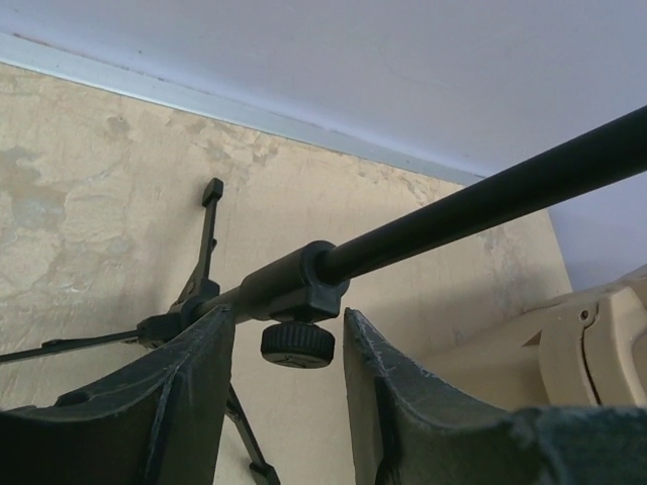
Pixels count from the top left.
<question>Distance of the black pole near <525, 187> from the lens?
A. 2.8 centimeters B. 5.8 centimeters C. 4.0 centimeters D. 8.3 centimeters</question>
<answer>D</answer>
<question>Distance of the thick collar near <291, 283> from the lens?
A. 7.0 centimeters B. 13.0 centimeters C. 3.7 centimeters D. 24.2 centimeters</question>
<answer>B</answer>
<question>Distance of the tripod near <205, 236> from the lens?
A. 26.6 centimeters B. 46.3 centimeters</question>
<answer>A</answer>
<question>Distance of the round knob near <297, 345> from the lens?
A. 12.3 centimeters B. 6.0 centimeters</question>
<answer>A</answer>
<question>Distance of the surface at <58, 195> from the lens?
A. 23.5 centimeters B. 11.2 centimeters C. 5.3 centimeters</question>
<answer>A</answer>
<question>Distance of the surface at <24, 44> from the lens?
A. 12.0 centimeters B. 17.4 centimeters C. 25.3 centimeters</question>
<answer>C</answer>
